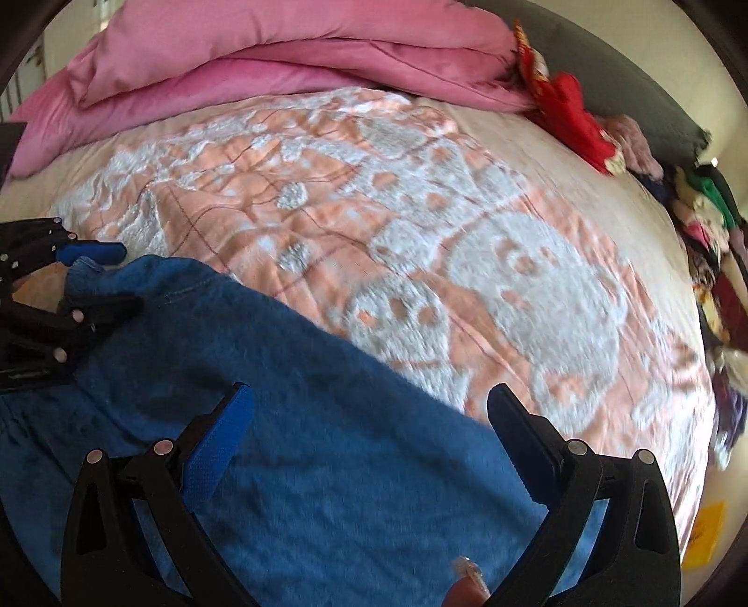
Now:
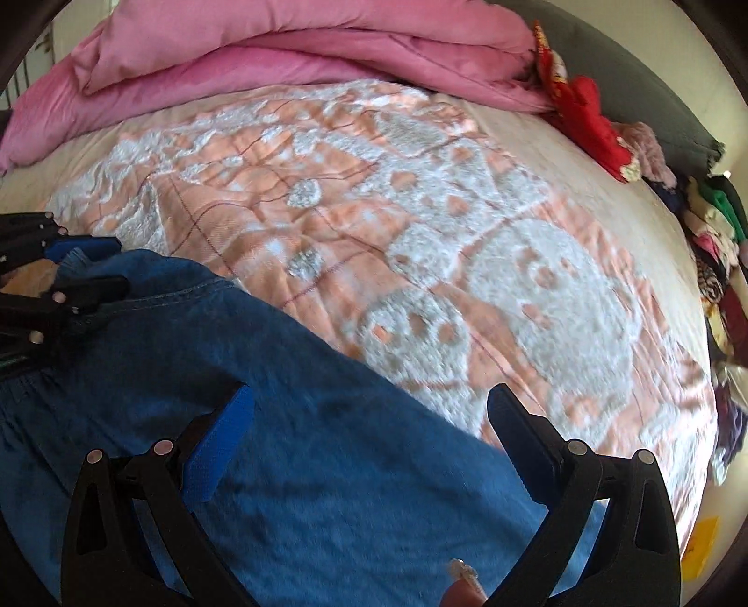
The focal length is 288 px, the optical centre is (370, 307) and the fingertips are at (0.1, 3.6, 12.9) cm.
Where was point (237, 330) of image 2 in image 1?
[235, 318]
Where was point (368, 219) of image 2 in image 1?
[351, 217]
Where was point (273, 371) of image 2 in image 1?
[266, 350]
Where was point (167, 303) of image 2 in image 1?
[173, 300]
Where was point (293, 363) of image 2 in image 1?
[285, 344]
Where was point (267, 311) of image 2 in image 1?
[261, 301]
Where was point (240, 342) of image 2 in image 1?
[237, 328]
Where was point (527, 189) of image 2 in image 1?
[505, 184]
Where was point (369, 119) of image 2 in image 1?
[352, 125]
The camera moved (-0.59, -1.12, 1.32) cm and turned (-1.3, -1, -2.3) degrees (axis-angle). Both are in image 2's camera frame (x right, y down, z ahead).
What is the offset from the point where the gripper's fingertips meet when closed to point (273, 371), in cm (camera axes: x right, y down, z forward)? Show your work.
Same point in image 1: (266, 350)
Lens distortion: small
Corrected for the turn = (266, 350) rotated by (1.3, 1, 2.3) degrees = (270, 339)
Shift in y = 339 - 371 = -32 px
Pixels from centre = 339 - 307 = 32 px
Depth = (focal length × move down - pixels from centre × move ahead) / shift = (288 × (-1.12) - 32 × 1.32) / (-32) = (-322.56 - 42.24) / (-32) = -364.8 / (-32) = 11.4 cm
Right of the camera ≈ -4.1 cm
Down from the camera ≈ 2.7 cm
From the fingertips = (right, down, depth) - fingertips = (-4.1, 2.7, 11.4) - (0.1, 3.6, 12.9) = (-4.2, -0.9, -1.5) cm
Between the fingers? maybe
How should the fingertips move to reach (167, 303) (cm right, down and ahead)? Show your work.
Same point in image 1: (173, 300)
Lens distortion: too large to triangulate
Depth ≈ 11.3 cm
Right of the camera ≈ -9.8 cm
Down from the camera ≈ -0.2 cm
From the fingertips = (right, down, depth) - fingertips = (-9.8, -0.2, 11.3) - (0.1, 3.6, 12.9) = (-9.9, -3.8, -1.6) cm
Between the fingers? no
